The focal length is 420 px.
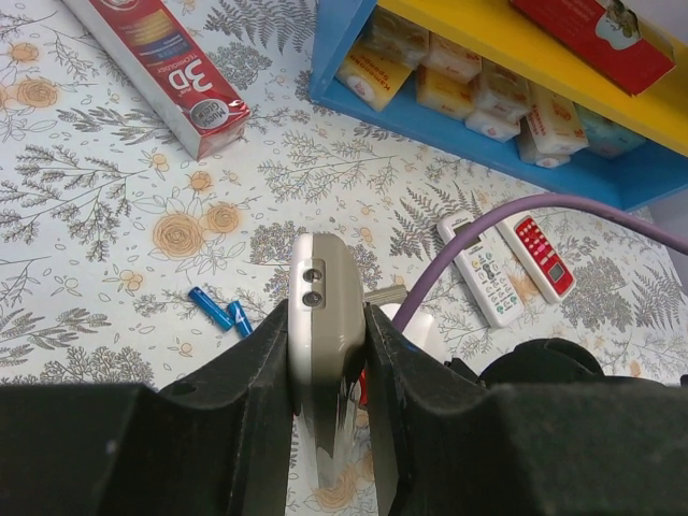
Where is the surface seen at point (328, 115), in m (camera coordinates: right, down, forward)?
(-0.008, -0.159, 0.458)

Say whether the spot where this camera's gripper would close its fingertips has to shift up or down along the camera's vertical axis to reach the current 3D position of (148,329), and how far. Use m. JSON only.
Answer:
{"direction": "down", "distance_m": 0.033}

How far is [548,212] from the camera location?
565 millimetres

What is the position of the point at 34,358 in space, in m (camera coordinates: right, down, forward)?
(-0.203, 0.065, 0.281)

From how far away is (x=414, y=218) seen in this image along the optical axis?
0.460 meters

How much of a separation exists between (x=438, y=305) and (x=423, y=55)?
10.66 inches

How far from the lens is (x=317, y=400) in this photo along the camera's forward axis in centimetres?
11.6

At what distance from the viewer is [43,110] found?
33.5cm

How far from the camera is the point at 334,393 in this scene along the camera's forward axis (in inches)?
4.52

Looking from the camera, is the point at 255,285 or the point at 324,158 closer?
the point at 255,285

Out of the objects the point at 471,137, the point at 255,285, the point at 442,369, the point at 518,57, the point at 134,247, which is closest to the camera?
the point at 442,369

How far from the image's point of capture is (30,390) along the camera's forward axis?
1.33 inches

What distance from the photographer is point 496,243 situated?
1.648 ft

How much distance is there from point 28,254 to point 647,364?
2.282 feet

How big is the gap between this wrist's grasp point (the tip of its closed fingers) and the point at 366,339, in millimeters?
31

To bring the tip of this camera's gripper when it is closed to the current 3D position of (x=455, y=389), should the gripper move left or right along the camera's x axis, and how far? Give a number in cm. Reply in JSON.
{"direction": "right", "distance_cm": 2.2}

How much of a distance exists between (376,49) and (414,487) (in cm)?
47.1

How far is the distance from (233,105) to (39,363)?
0.248m

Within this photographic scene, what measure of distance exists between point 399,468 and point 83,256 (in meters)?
0.316

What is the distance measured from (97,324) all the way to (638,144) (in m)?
0.720

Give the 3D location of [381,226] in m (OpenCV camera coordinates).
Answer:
(0.047, -0.037, 0.438)

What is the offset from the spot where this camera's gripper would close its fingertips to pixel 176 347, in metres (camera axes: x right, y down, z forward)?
(-0.120, 0.047, 0.171)

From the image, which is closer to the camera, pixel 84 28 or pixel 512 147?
pixel 84 28

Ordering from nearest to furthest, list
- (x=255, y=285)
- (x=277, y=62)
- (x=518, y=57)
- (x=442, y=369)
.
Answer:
(x=442, y=369), (x=255, y=285), (x=518, y=57), (x=277, y=62)

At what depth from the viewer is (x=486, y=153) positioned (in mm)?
530

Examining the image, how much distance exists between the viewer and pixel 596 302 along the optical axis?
54.6cm

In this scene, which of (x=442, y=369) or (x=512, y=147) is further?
(x=512, y=147)
